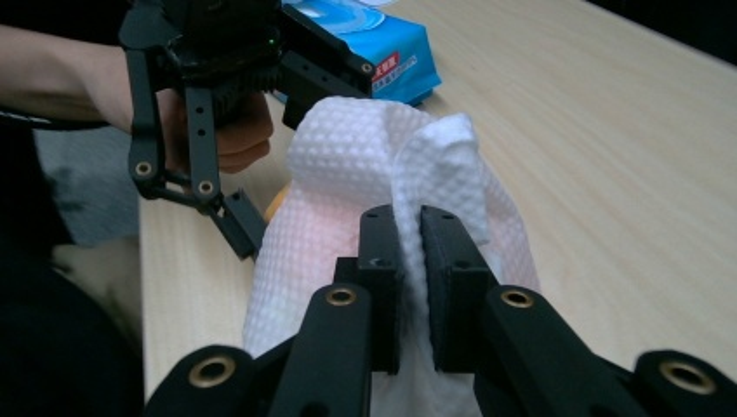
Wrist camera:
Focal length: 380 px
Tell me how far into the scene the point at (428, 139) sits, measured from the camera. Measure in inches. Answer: ~4.0 in
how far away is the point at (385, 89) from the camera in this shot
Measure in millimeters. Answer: ~315 mm
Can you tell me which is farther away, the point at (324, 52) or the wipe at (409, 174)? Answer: the point at (324, 52)
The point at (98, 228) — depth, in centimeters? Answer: ~114.4 cm
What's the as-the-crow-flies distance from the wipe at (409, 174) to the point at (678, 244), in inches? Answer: ~9.8 in
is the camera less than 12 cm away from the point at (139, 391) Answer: no
